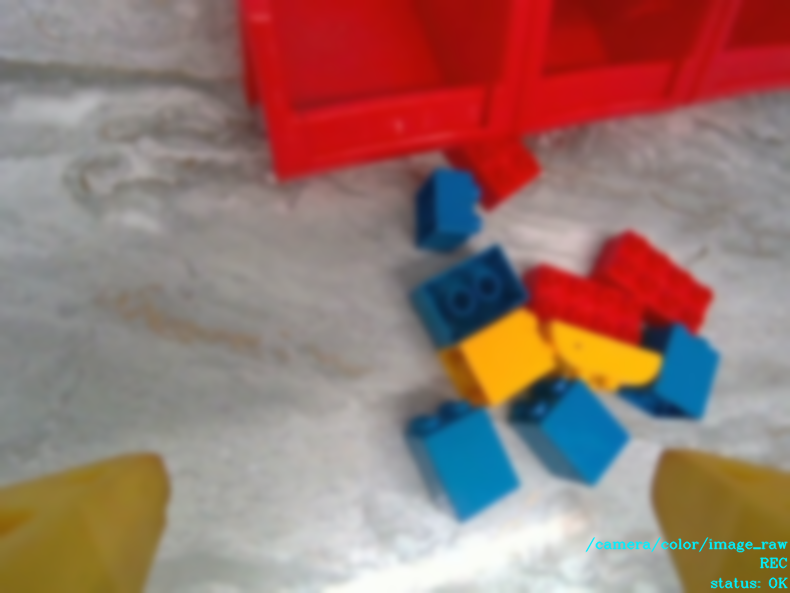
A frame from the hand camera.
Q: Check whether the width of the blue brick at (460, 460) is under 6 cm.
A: yes
